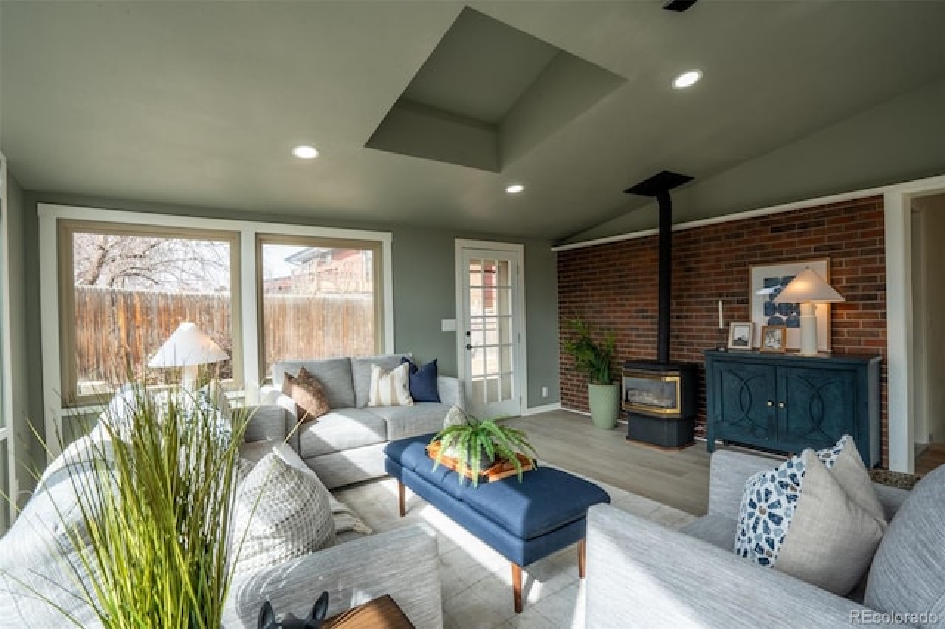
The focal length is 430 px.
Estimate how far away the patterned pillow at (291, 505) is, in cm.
119.4
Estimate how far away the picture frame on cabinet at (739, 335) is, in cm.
379.7
